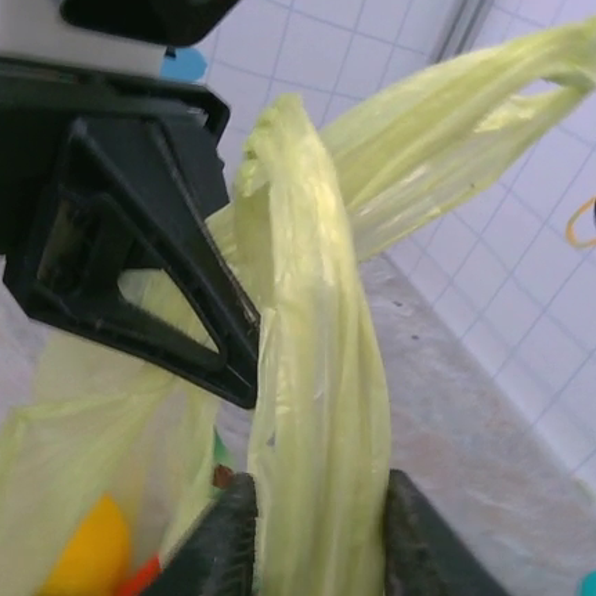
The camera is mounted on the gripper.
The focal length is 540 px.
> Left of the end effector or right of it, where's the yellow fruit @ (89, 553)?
The answer is left.
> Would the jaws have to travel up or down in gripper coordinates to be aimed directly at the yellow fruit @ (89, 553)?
Move down.
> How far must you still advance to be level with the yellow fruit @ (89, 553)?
It's 14.2 centimetres.
